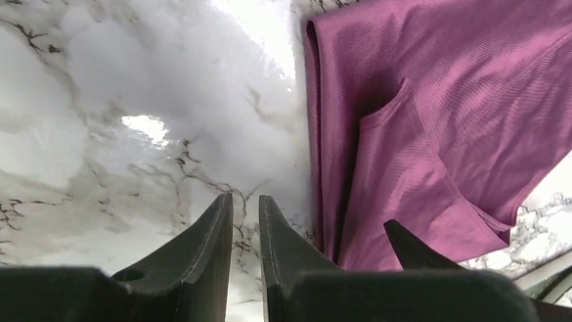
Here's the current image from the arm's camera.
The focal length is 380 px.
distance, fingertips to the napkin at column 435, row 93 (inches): 6
